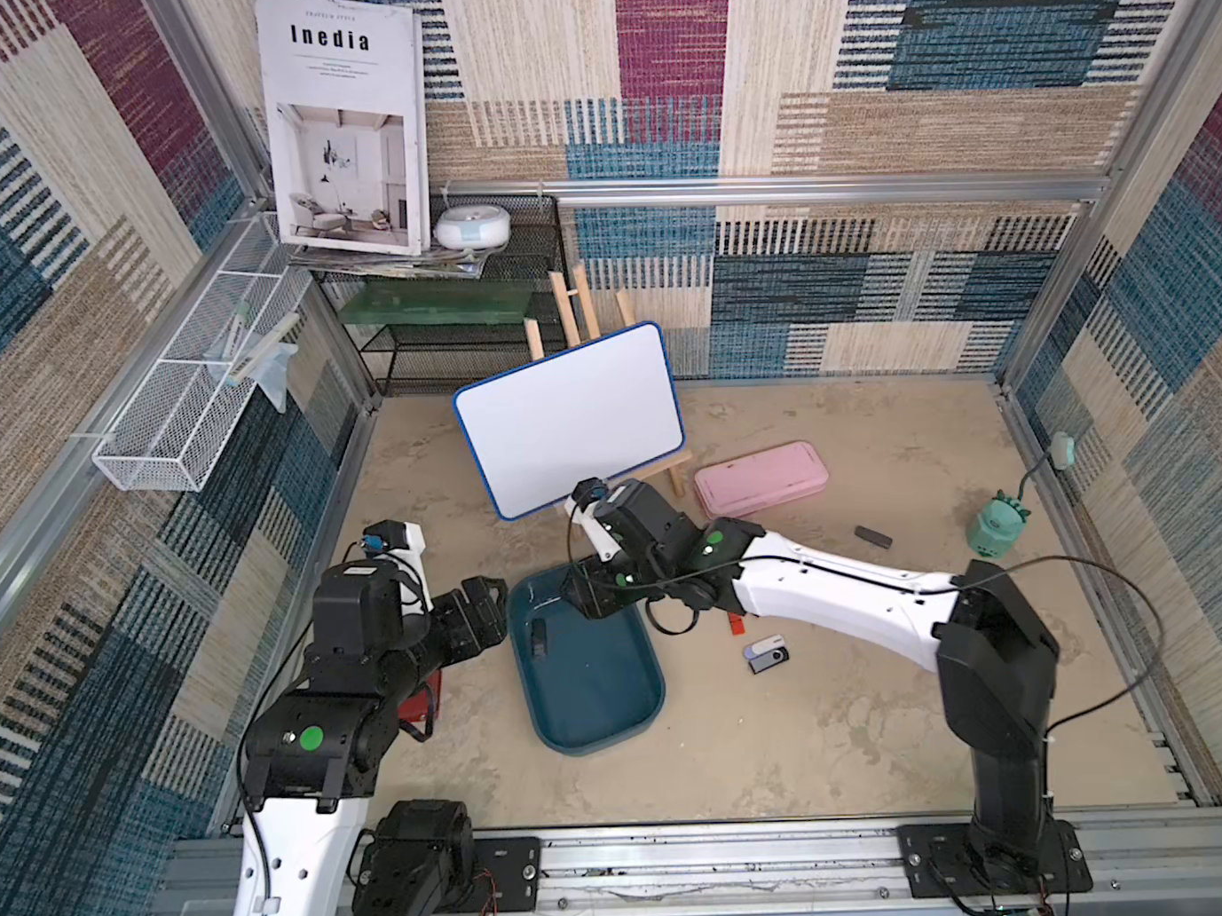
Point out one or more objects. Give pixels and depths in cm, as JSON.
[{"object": "aluminium front rail", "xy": [794, 892], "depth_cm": 74.3}, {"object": "white round device", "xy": [467, 225], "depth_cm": 88.8}, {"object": "Inedia magazine", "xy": [348, 78], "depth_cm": 77.2}, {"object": "white wire basket", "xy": [169, 433], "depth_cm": 71.5}]
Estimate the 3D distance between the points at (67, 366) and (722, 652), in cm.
79.3
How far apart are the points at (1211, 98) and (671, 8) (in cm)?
65.3
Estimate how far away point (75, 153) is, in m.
0.656
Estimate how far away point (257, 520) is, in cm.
94.0
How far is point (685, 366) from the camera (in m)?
1.249
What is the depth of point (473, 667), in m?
0.906
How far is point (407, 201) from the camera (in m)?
0.828
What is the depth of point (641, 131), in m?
0.909
